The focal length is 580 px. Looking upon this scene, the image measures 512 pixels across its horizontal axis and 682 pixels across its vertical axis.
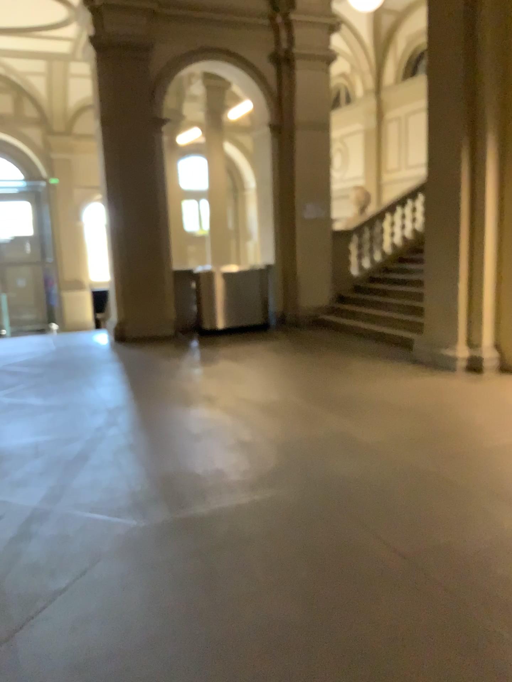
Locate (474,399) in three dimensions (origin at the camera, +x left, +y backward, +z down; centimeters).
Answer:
(-183, -491, 51)

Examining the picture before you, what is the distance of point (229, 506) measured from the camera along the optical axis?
3.19 m

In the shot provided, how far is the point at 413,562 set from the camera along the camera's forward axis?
2.58 meters

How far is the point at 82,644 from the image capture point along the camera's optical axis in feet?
7.01

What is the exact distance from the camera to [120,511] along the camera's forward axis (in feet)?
10.4

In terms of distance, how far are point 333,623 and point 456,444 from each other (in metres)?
2.07

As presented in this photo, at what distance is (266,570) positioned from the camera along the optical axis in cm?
256

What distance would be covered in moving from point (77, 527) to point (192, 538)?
0.62 m

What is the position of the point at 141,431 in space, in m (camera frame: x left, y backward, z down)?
(0.88, -4.42, 0.70)

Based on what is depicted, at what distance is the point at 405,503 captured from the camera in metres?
3.13

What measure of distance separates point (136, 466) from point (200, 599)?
1.53m

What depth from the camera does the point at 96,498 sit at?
333 cm

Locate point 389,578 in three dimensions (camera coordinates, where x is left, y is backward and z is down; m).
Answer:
(-0.56, -2.47, 1.01)

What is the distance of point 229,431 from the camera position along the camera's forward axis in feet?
14.4

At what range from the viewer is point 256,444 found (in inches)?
161

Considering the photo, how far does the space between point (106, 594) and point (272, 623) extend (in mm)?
717
